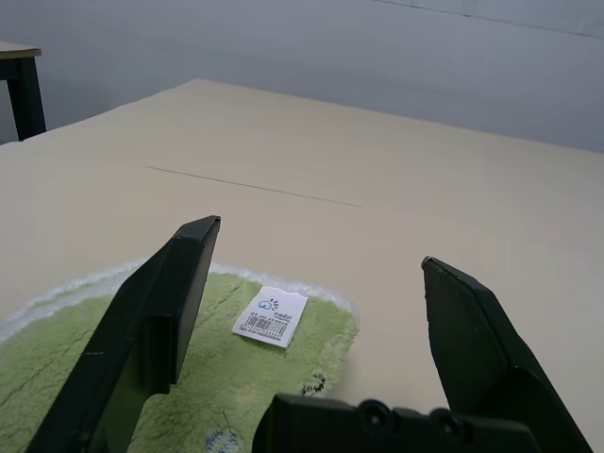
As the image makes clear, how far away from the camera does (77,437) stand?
55 mm

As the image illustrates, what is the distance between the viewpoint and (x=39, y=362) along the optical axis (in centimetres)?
12.2

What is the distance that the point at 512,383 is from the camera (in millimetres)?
80

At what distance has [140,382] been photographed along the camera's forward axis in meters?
0.075

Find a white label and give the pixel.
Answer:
(269, 318)

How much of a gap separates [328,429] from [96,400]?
37mm

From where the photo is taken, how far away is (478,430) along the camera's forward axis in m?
0.060

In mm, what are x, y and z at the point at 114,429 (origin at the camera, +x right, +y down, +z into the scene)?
(-32, 35, 64)

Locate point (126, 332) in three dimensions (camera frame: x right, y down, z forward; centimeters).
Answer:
(-3.4, 2.0, 7.2)

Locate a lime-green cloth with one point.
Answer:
(208, 377)

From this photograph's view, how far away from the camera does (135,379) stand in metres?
0.072

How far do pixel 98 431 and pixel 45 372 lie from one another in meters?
0.083

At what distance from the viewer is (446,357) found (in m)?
0.105

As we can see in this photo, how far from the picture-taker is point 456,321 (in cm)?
10.3
